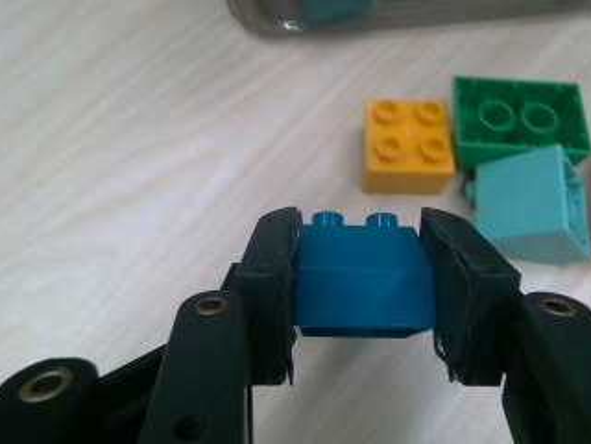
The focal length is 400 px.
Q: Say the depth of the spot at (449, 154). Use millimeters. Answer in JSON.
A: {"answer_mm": 143}
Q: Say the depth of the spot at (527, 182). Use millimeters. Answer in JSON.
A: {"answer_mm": 130}
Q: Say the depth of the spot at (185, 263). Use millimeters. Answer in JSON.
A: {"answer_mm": 156}
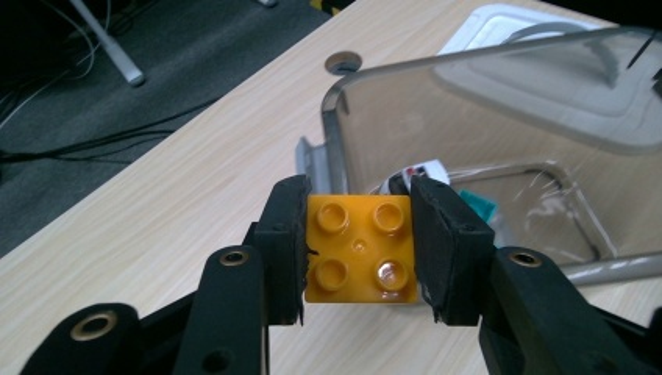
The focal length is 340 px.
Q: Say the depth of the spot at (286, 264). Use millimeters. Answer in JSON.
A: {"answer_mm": 75}
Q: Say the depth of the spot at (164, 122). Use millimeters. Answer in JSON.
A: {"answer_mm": 1366}
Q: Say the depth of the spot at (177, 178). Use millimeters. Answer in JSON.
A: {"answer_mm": 380}
